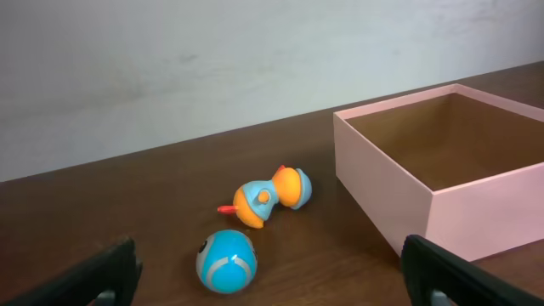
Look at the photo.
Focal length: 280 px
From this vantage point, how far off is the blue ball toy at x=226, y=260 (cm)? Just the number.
24.8
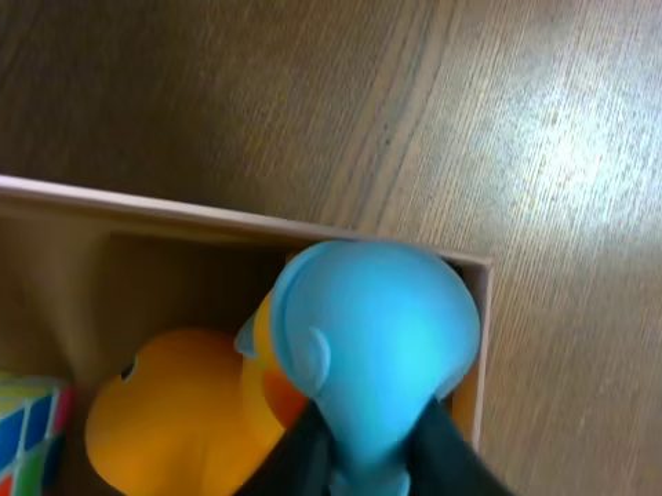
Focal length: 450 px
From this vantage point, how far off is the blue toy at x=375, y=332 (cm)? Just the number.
7.9
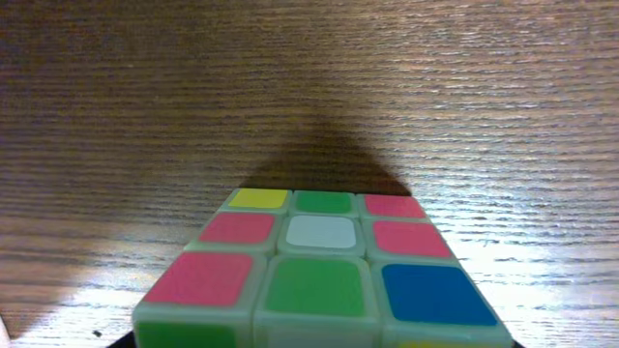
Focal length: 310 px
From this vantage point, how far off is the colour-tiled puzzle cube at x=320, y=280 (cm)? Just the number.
5.7
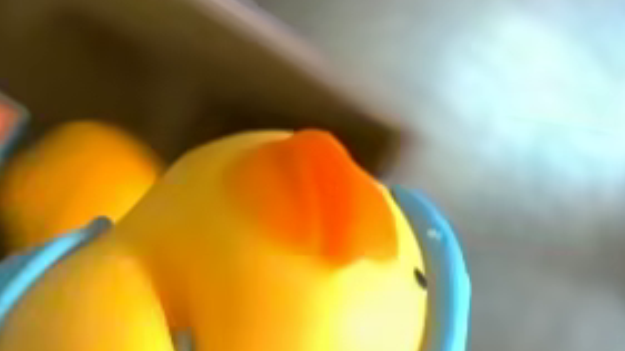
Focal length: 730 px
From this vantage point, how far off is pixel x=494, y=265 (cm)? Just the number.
38.6
